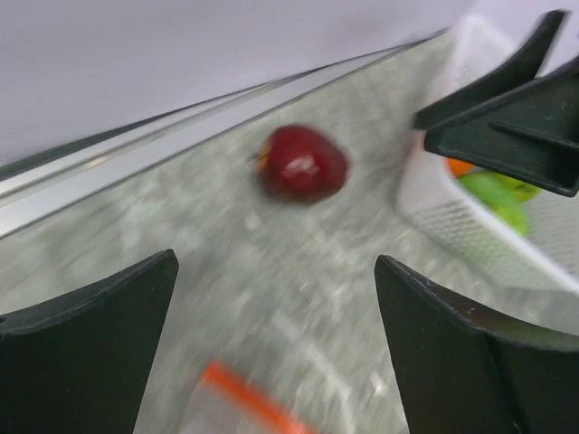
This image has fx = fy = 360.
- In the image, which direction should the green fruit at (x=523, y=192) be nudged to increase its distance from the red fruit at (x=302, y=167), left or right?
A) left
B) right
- B
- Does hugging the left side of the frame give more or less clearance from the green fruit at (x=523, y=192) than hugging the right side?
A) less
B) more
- B
